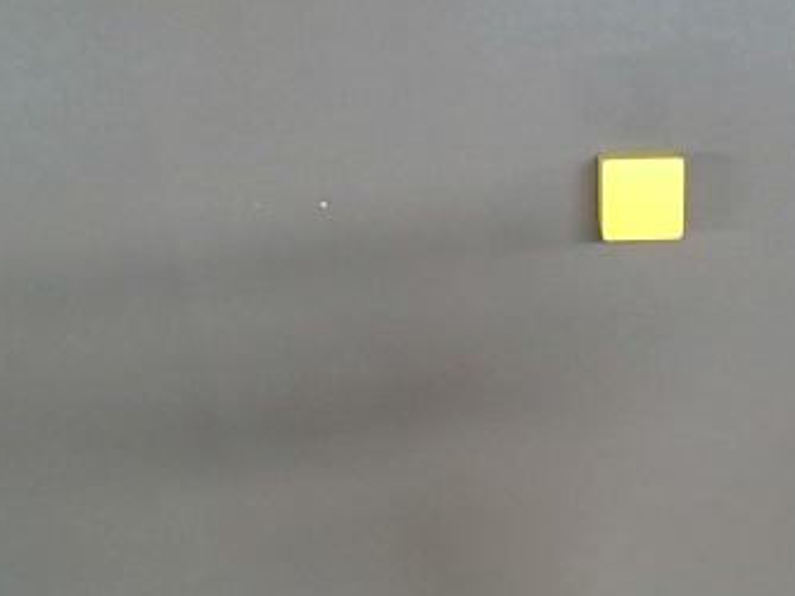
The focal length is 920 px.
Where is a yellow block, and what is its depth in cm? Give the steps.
Position in the image: (641, 181)
Opposite edges: (641, 155), (641, 241)
Size in pixels = 241 - 155 = 86 px
Actual size ~ 5.2 cm
Distance = focal length * actual size / size in pixels = 920 * 5.2 / 86 = 55.6 cm
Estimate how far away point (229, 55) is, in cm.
58.6
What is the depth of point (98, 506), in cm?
68.4
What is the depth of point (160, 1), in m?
0.577
